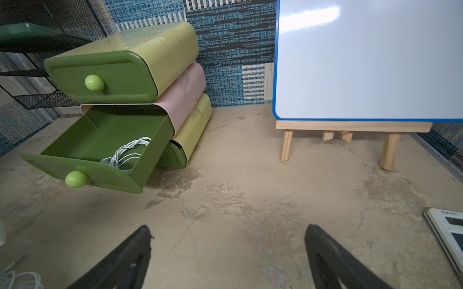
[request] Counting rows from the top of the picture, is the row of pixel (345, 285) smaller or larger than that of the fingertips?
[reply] Larger
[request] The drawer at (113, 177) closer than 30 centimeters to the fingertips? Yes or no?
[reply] Yes
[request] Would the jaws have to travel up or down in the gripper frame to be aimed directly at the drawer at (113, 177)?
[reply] Down
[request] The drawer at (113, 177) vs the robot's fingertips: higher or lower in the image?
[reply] Higher
